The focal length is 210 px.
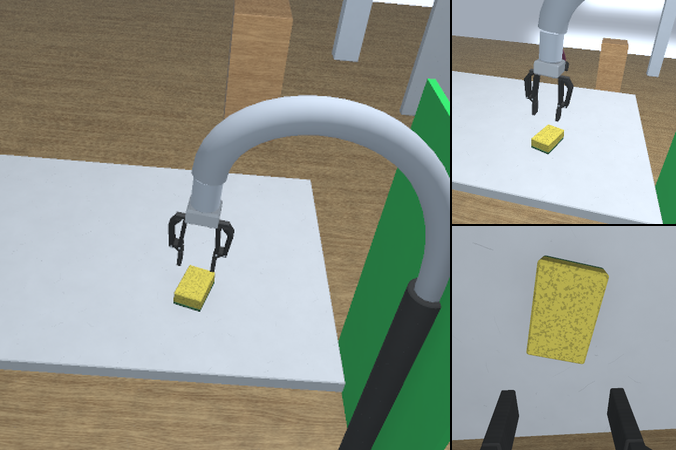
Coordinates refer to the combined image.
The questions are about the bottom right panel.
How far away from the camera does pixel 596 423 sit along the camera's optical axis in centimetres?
28.5

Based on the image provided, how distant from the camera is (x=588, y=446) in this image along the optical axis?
1.449m

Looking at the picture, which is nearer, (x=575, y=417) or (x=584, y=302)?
(x=584, y=302)

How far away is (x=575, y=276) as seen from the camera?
162 millimetres

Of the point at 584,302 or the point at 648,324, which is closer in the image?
the point at 584,302

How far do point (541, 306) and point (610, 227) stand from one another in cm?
9.0

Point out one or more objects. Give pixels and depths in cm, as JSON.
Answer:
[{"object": "sponge", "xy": [564, 309], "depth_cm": 17.5}]

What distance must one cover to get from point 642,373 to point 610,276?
0.402 feet

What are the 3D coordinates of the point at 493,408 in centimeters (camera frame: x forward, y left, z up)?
(27.9, 9.5, -9.4)

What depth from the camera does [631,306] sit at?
0.205 m

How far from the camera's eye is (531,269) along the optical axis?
0.192 meters

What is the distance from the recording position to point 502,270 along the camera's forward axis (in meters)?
0.194

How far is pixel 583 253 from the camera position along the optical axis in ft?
0.604

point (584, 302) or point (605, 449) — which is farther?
point (605, 449)

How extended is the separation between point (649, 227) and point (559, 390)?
0.650ft

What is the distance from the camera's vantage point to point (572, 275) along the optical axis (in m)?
0.162

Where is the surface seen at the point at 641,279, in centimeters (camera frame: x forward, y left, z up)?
(19.2, -7.3, 5.5)

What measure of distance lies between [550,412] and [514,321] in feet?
0.449
